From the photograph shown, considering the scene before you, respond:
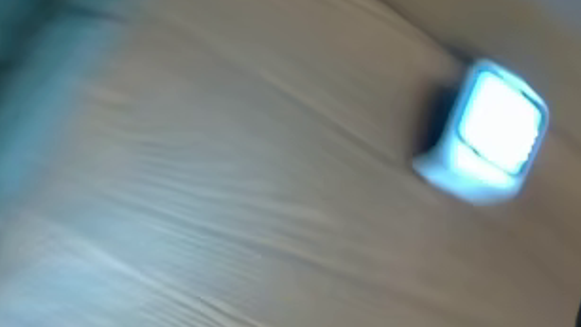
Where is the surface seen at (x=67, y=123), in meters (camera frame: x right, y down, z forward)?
(-0.188, -0.033, 0.507)

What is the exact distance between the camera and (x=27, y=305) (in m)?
0.48

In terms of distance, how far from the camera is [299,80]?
0.63 m

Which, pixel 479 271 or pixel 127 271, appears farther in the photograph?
pixel 479 271

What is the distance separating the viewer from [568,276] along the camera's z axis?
0.78 m

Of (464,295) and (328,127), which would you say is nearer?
(328,127)

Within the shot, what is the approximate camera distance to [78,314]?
1.625 feet

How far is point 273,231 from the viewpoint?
590 millimetres

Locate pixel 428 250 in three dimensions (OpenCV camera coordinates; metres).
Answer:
(0.147, 0.091, 0.679)

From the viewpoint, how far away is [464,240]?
0.70 meters

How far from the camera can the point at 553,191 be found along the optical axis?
2.590 ft

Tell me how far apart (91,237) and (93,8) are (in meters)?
0.20

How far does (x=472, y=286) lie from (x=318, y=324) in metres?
0.20

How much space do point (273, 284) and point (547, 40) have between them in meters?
0.39

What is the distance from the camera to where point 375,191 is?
65.4cm

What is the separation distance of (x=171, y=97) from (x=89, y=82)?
74 mm

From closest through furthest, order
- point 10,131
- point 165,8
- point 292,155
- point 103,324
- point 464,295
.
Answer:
point 10,131, point 103,324, point 165,8, point 292,155, point 464,295

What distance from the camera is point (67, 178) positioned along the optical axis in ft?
1.65

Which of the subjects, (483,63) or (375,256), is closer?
(375,256)

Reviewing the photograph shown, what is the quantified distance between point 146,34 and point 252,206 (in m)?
0.19

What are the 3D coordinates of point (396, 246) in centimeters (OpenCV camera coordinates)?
(10.9, 8.5, 65.8)

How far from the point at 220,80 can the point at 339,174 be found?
157mm

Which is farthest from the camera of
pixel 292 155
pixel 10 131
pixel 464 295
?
pixel 464 295
